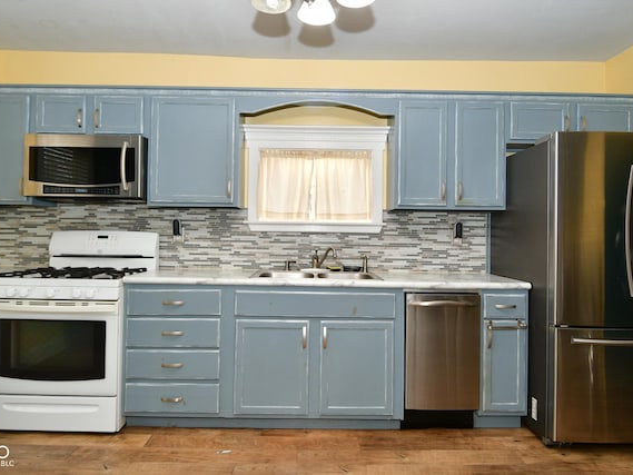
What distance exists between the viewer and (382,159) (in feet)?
11.2

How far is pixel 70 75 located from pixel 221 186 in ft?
4.86

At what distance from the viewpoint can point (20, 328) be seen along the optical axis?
2723mm

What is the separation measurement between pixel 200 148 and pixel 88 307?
1.19 meters

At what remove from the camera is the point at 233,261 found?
3466 mm

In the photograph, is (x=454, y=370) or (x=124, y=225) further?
(x=124, y=225)

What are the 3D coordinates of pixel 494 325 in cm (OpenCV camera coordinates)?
(105, 52, 279)

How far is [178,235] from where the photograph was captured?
11.2 ft

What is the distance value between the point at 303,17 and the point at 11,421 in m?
2.71

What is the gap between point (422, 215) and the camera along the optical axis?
346 cm

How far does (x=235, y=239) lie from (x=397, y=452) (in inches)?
70.1

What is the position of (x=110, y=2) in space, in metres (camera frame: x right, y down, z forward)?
(-1.19, -1.36, 2.77)

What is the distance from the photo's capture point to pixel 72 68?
3486 mm

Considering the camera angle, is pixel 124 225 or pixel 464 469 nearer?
pixel 464 469

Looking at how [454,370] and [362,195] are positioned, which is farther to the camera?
[362,195]

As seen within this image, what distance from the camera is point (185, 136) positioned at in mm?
3125

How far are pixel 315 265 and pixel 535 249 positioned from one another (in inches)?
56.5

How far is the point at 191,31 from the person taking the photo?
311cm

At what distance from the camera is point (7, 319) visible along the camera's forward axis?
271cm

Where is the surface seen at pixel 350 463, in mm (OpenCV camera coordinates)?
(176, 1151, 2426)

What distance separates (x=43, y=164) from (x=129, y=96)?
0.70 metres
